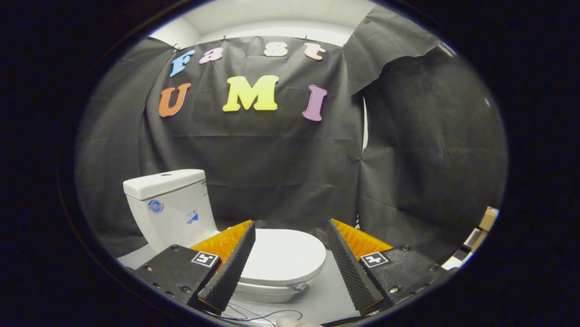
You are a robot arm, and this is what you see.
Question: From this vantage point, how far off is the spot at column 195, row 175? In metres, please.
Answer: Approximately 0.477m.

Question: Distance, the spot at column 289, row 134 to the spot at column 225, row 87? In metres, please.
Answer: Straight line: 0.636m.

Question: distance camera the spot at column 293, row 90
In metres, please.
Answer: The spot at column 293, row 90 sits about 0.915m away.

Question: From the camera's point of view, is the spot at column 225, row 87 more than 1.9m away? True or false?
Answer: False.

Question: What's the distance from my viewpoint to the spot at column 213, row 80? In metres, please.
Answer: It's roughly 0.774m from the lens.

